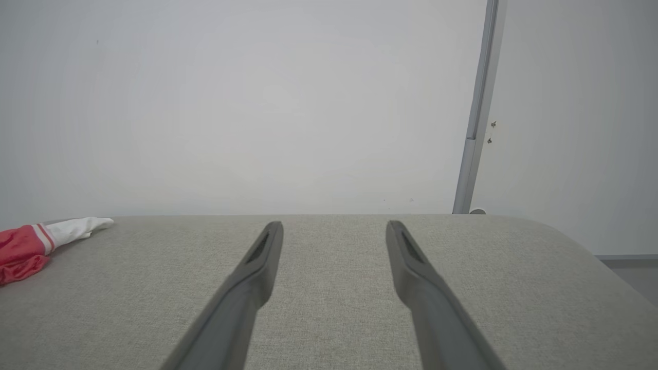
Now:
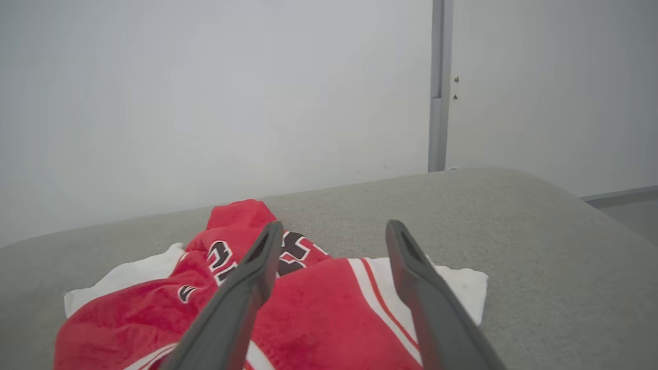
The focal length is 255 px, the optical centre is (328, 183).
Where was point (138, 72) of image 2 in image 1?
[191, 81]
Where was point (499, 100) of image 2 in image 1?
[534, 149]
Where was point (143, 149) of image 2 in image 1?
[183, 151]
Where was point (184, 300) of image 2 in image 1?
hidden
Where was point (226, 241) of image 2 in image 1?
hidden
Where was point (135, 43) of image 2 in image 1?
[193, 55]
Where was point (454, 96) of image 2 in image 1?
[489, 140]
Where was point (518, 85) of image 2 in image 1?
[555, 137]
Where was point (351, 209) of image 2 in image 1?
[377, 244]
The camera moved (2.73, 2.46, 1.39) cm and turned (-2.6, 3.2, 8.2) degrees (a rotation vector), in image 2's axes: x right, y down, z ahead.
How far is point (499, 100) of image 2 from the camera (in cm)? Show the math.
Same point in image 1: (534, 149)
Lens distortion: small
With the camera's turn undone = (534, 149) rotated by (2.6, -3.2, -8.2) degrees = (506, 112)
Shift in y = 112 - 100 = 12 px
Pixels from centre = 112 - 183 = -71 px
Depth = (focal length * move down - pixels from centre * move ahead) / shift = (255 * 2.46 - (-71) * 1.39) / 12 = (627.3 - (-98.69)) / 12 = 725.99 / 12 = 60.5 cm
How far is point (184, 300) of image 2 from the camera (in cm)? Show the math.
Same point in image 1: hidden, so can't triangulate
Estimated depth ~ 19.5 cm
